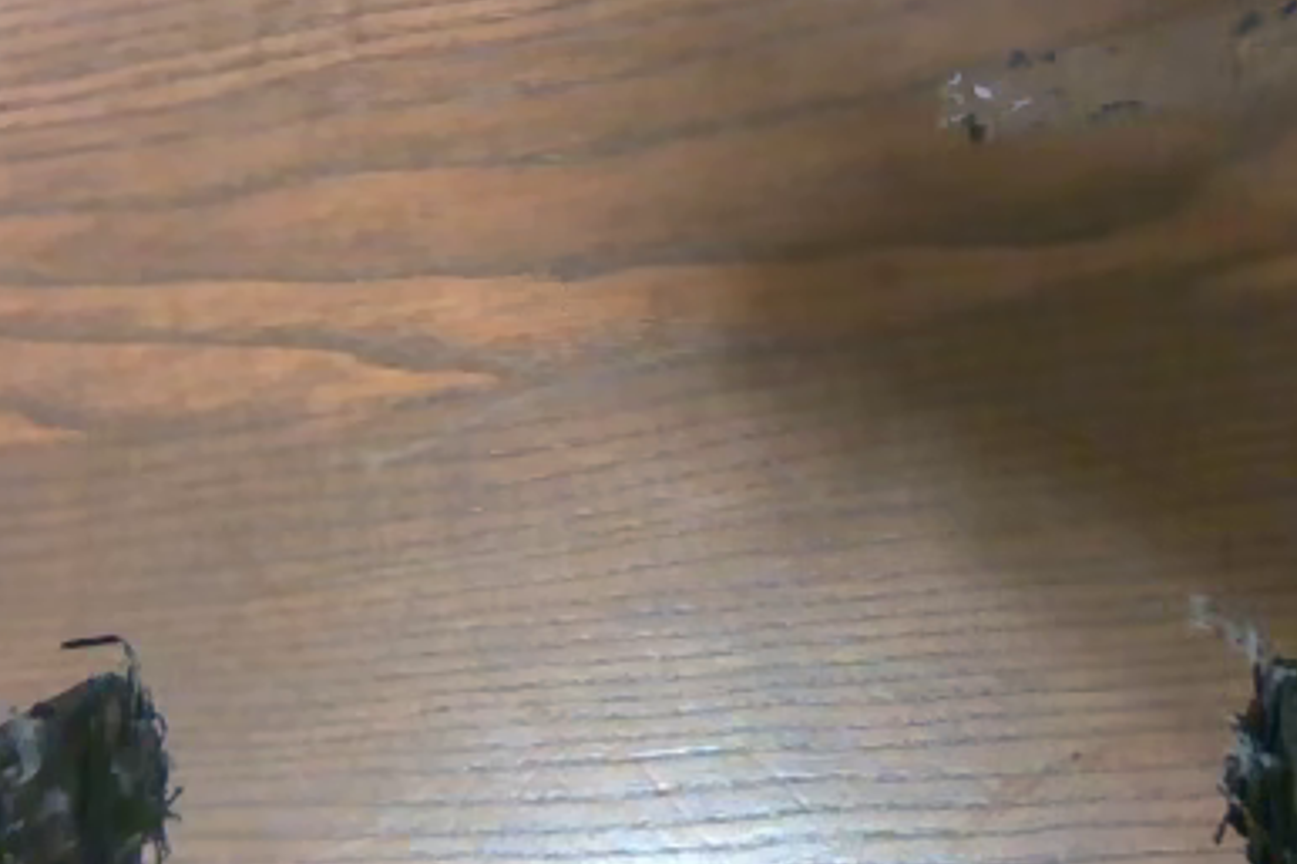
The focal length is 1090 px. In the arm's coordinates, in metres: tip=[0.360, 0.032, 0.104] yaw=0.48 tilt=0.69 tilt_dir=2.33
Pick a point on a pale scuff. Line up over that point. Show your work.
Pale scuff: at (1150, 65)
Spot straight below the gripper: (807, 700)
Offset right in the picture ≈ 0.070 m
Offset up in the picture ≈ 0.119 m
Picture right, in the arm's axes = (cos(yaw), sin(yaw)) = (cos(0.48), sin(0.48)) = (0.887, 0.462)
Picture up, in the arm's axes = (-sin(yaw), cos(yaw)) = (-0.462, 0.887)
Move = offset right × picture right + offset up × picture up = 0.070 × (0.887, 0.462) + 0.119 × (-0.462, 0.887) = (0.007, 0.138) m
Target = tip + move = (0.360, 0.032) + (0.007, 0.138) = (0.367, 0.170) m
Distance to move = √(0.007² + 0.138²) = 0.138 m
Already lined up (within 0.02 m)? 0.138 ≥ 0.02, so no
